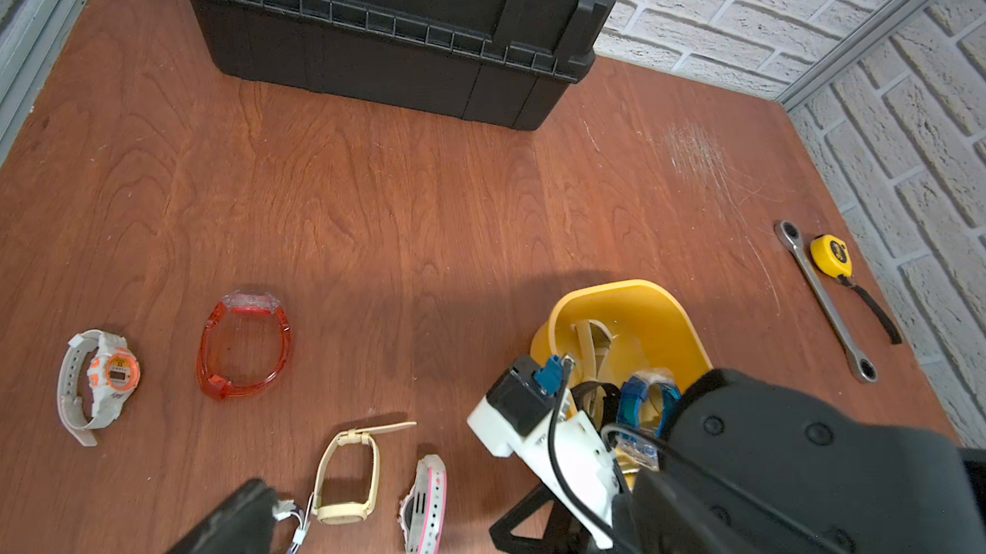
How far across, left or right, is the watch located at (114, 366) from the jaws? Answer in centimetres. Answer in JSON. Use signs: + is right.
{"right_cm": -24.2}
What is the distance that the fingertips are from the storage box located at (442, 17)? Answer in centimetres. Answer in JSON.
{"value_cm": 38.9}
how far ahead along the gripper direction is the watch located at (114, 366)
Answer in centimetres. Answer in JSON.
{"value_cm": 14.6}
